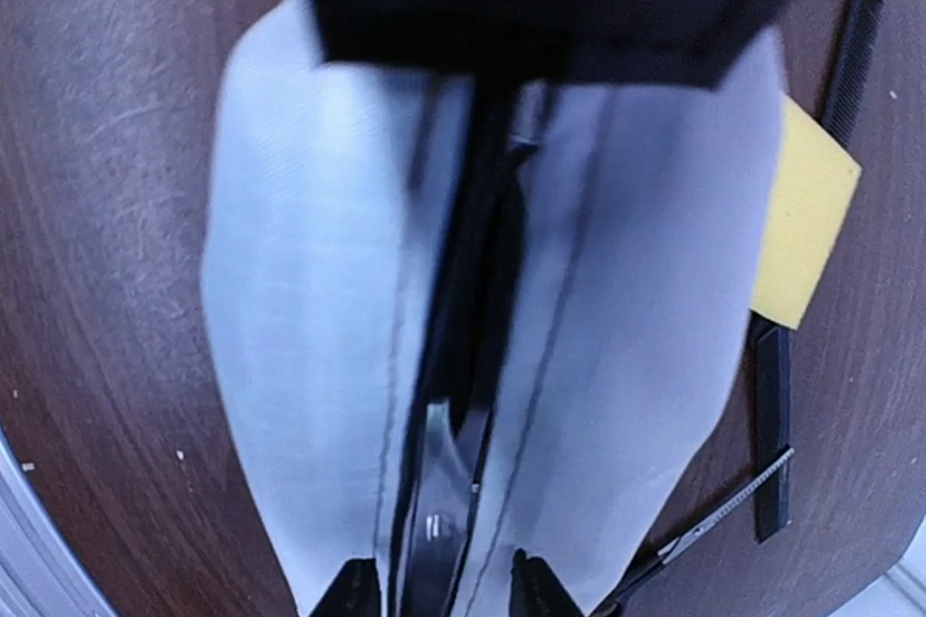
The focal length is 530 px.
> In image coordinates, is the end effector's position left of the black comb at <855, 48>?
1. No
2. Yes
2.
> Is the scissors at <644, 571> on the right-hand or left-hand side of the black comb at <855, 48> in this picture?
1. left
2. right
1.
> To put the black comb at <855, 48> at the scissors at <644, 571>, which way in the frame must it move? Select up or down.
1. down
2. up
1.
